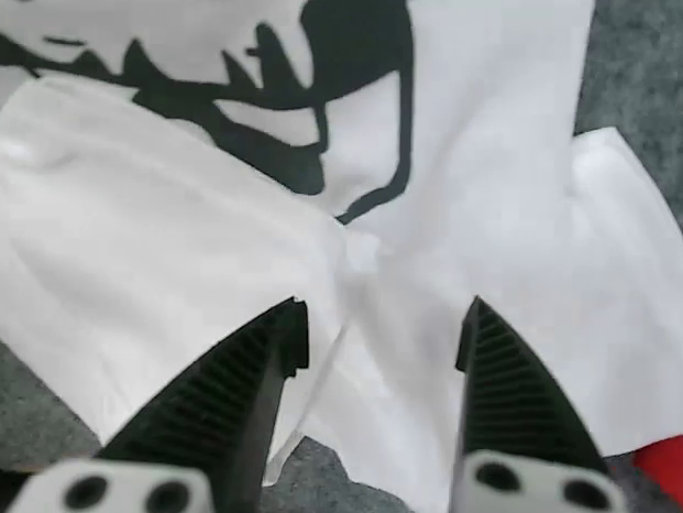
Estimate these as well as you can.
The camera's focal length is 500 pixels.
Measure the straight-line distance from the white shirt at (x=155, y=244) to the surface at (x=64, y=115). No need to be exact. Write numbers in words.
forty-four millimetres
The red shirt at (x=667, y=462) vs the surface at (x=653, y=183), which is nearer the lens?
the surface at (x=653, y=183)
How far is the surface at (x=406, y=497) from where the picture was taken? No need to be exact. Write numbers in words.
two hundred five millimetres
